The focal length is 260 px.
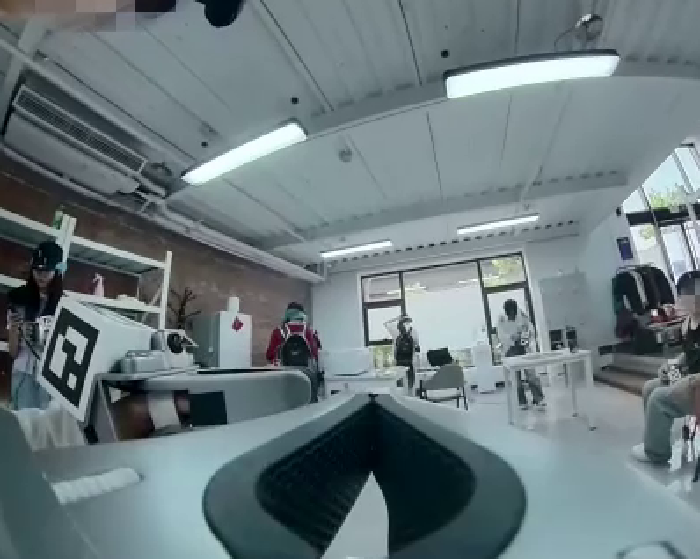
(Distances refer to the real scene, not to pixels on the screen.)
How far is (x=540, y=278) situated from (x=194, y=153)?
5548mm

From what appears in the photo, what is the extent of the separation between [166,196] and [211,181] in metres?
0.540

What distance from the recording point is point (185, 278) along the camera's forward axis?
3226 millimetres

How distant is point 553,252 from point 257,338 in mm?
5533

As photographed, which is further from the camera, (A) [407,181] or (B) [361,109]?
(A) [407,181]

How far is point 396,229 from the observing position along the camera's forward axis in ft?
13.992

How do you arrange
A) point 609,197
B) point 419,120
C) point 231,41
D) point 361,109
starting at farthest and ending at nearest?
point 609,197
point 419,120
point 361,109
point 231,41

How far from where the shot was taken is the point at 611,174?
95.71 inches

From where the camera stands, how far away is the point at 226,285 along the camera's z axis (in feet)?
12.613

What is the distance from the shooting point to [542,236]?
4.212 meters

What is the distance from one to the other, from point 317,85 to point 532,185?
2.913 m

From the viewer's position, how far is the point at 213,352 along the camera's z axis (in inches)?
113.71

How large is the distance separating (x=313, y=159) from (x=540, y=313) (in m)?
4.409

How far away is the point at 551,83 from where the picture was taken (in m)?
1.441

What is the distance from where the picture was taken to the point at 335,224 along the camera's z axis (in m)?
3.973

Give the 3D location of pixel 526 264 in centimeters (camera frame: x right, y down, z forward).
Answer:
(326.5, -25.2, 429.5)

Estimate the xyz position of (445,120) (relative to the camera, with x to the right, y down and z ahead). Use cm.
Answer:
(81.4, -139.3, 199.9)

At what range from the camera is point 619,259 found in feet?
11.861

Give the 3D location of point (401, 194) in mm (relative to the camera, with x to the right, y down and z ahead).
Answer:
(653, -1094, 3252)

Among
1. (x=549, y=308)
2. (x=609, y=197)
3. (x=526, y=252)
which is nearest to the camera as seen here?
(x=609, y=197)

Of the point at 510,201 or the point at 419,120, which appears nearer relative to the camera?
the point at 419,120

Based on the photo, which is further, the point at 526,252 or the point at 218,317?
the point at 526,252

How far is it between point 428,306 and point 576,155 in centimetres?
346.2
